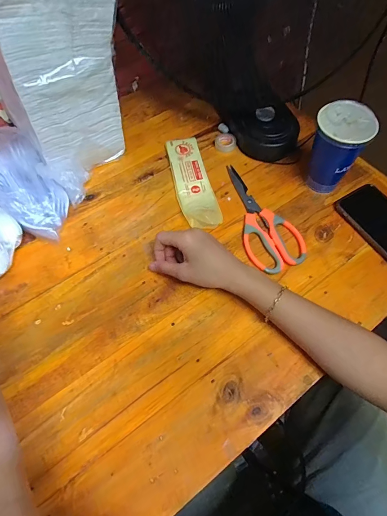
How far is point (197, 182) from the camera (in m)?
0.490
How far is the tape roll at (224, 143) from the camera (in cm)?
55.0
